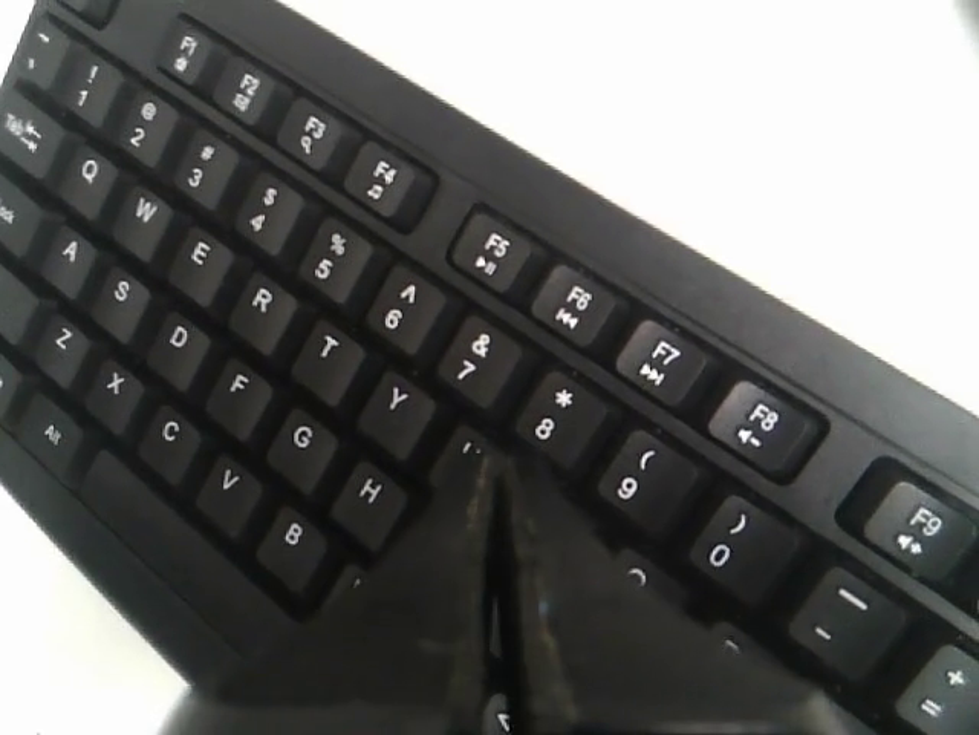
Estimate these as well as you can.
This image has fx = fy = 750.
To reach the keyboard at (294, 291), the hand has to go left.
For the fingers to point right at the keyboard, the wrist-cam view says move up.
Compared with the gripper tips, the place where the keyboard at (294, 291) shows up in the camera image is higher.
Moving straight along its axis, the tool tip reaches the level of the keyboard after 2.2 in.
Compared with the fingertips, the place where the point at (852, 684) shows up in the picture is lower.
